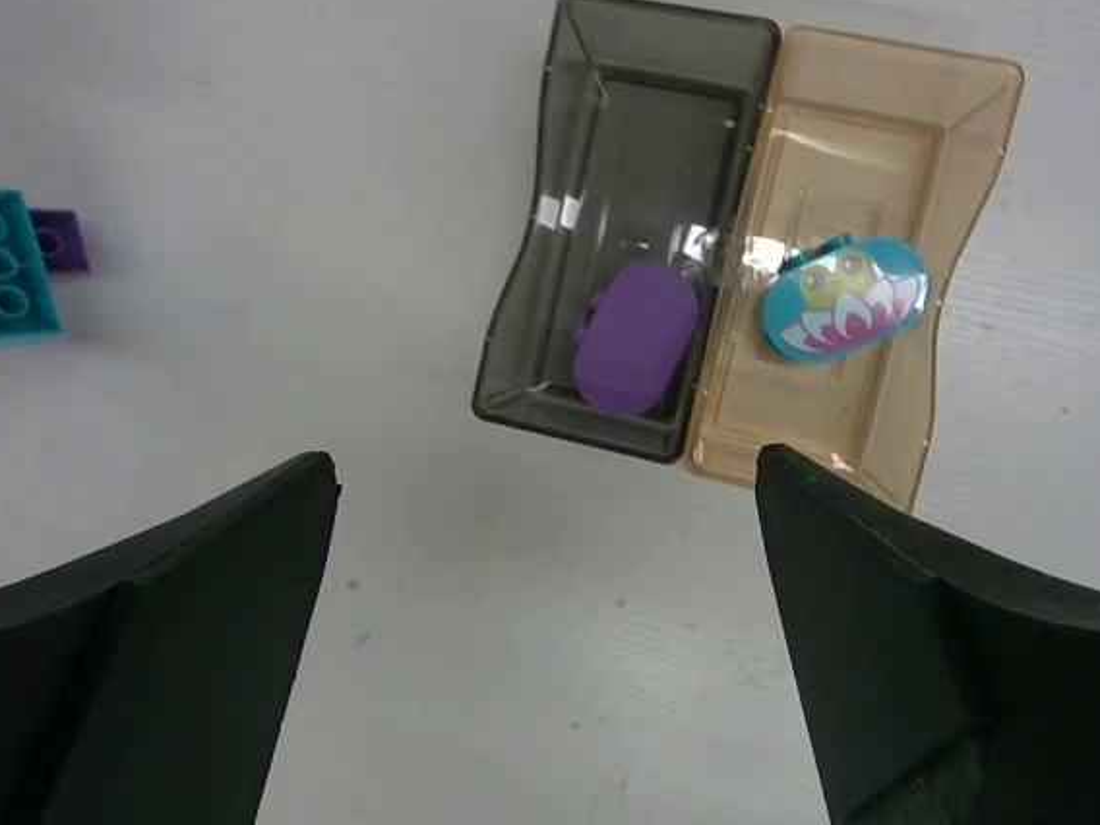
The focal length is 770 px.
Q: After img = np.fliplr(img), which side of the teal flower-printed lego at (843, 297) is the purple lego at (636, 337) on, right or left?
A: right
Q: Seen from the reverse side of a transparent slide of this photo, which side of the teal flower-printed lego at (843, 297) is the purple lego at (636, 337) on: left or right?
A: right
